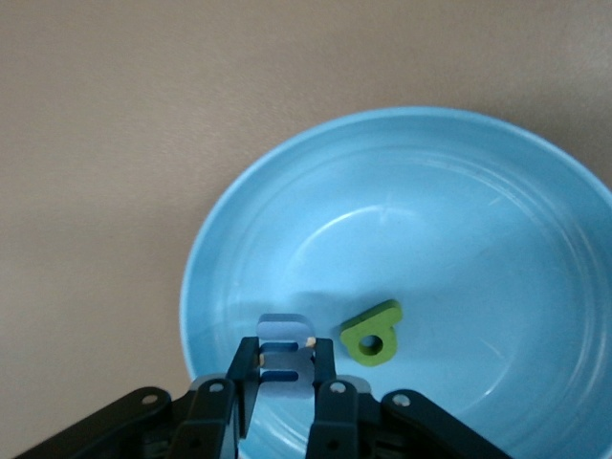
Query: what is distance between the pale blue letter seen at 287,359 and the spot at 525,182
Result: Roughly 12.1cm in a straight line.
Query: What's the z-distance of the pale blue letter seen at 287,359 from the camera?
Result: 15.1cm.
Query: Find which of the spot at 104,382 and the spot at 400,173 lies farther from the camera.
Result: The farther one is the spot at 104,382.
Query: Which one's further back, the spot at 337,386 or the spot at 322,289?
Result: the spot at 322,289
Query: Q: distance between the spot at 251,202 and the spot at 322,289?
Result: ~5.5cm
